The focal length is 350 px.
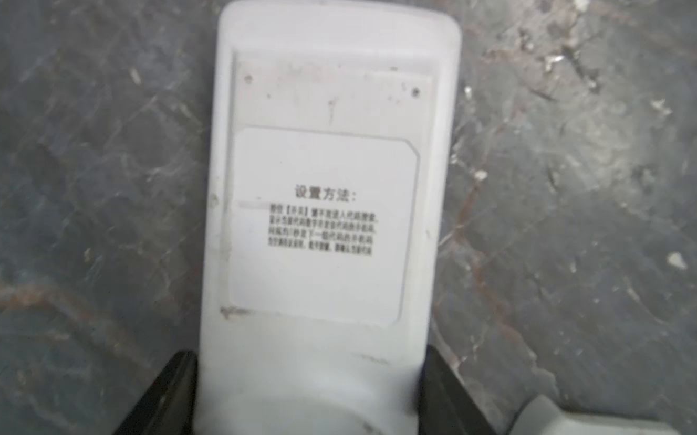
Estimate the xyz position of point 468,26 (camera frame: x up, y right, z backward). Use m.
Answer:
(0.048, 0.032, -0.094)

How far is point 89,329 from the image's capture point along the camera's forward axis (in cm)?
11.2

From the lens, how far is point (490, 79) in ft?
0.321

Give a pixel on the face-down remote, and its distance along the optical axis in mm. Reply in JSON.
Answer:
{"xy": [323, 191], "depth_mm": 75}

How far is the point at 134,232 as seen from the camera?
10.5 cm

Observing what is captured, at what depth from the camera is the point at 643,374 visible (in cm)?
12.0

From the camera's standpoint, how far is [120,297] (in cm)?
11.0

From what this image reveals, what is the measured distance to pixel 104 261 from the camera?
107mm

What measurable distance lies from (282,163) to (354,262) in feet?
0.081

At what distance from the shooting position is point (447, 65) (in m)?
0.074

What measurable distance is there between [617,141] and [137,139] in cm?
13.5

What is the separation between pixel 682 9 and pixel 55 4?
171mm

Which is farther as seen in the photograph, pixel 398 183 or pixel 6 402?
pixel 6 402

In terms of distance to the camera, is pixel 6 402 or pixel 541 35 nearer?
pixel 541 35

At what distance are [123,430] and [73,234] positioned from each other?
0.072 meters

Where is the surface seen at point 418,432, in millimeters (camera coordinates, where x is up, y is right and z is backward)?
(-41, 14, -83)

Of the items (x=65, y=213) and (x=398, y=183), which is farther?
(x=65, y=213)

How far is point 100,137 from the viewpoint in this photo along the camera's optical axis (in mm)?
97
